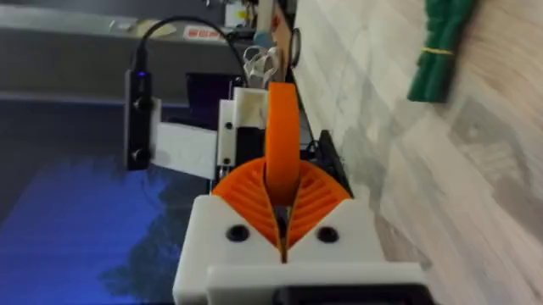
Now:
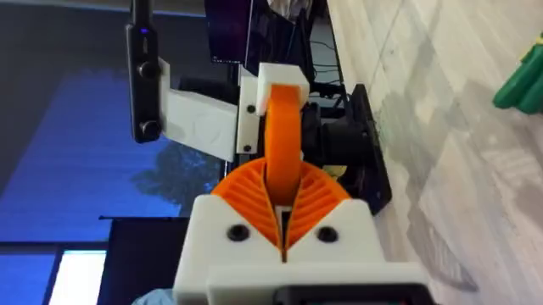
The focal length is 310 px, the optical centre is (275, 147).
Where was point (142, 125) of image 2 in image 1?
[134, 153]
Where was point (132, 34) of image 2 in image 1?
[132, 76]
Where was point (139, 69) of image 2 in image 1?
[135, 104]
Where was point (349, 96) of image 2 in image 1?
[317, 141]
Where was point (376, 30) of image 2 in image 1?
[331, 85]
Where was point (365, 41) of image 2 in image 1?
[324, 95]
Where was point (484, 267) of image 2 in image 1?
[433, 242]
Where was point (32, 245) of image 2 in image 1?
out of view
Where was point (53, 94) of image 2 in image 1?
[29, 184]
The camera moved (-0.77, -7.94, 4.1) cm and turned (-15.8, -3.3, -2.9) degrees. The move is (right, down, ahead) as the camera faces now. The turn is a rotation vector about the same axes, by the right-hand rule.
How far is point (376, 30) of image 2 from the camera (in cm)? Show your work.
In image 1: (331, 85)
Lens distortion: small
Without the rotation = (331, 85) rotated by (15.8, 3.3, 2.9) degrees = (362, -9)
Shift in y = -9 − 30 = -39 px
Pixels from centre = -9 − 147 = -156 px
Depth = (focal length × move down − pixels from centre × move ahead) / shift = (310 × (-7.94) − (-156) × 4.1) / (-39) = (-2461.4 − (-639.6)) / (-39) = -1821.8 / (-39) = 46.7 cm
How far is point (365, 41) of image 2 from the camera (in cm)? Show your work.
In image 1: (324, 95)
Lens distortion: small
Without the rotation = (324, 95) rotated by (15.8, 3.3, 2.9) degrees = (353, 3)
Shift in y = 3 − 41 = -38 px
Pixels from centre = 3 − 147 = -144 px
Depth = (focal length × move down − pixels from centre × move ahead) / shift = (310 × (-7.94) − (-144) × 4.1) / (-38) = (-2461.4 − (-590.4)) / (-38) = -1871 / (-38) = 49.2 cm
